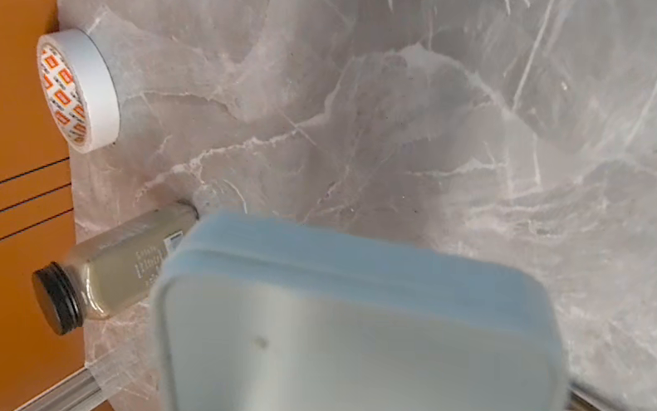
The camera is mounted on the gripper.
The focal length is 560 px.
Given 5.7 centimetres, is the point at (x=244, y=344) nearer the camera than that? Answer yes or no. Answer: no
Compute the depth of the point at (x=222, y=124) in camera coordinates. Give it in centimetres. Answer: From where the picture was taken, the point at (x=222, y=124) is about 34.4 centimetres away.
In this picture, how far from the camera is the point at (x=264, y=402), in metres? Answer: Seen from the camera, the point at (x=264, y=402) lies at a depth of 0.078 metres.
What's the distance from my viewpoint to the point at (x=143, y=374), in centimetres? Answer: The point at (x=143, y=374) has a depth from the camera of 66.1 centimetres.
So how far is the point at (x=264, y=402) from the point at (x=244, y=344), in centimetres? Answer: Measured in 3D, the distance from the point at (x=264, y=402) to the point at (x=244, y=344) is 0.9 centimetres.
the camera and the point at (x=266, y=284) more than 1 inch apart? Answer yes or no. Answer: yes
